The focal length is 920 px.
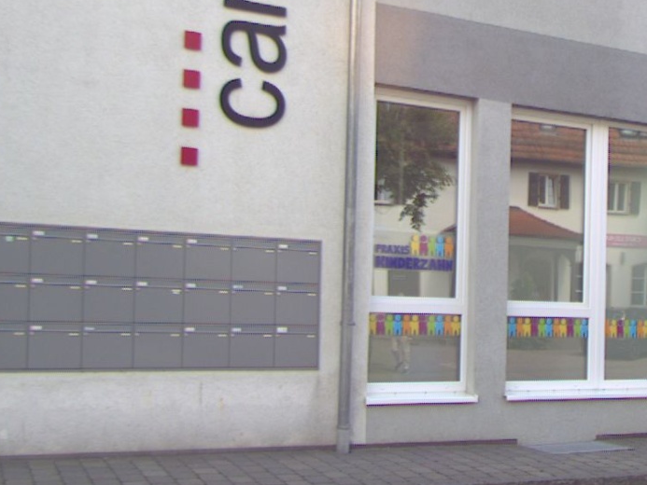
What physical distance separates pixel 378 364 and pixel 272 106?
2.33 metres

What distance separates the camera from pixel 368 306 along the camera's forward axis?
798cm

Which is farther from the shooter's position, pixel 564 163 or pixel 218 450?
pixel 564 163

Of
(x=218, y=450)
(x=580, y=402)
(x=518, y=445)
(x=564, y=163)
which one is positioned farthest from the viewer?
(x=564, y=163)

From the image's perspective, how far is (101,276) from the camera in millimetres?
7105

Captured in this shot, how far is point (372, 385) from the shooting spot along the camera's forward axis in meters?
8.00

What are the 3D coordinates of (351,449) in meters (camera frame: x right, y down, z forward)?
(0.24, 1.64, 7.55)

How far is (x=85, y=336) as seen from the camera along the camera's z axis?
7.03 m

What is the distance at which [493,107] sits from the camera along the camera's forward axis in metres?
8.38

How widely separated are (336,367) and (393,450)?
842mm

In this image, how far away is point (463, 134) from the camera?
8396 millimetres

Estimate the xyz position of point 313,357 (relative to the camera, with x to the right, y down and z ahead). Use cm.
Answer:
(-7, 92, 765)

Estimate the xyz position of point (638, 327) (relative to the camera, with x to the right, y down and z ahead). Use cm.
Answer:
(322, 83, 909)

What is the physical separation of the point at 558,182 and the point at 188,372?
17.6 feet

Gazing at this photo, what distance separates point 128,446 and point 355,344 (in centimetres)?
200

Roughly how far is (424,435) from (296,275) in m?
1.80

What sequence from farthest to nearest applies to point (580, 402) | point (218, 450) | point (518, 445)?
point (580, 402), point (518, 445), point (218, 450)

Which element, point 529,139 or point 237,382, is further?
point 529,139

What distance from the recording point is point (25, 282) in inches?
271

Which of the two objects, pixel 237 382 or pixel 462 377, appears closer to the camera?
pixel 237 382

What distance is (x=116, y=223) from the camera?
713 centimetres

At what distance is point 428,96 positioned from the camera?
831 centimetres

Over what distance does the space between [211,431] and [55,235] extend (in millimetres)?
1853
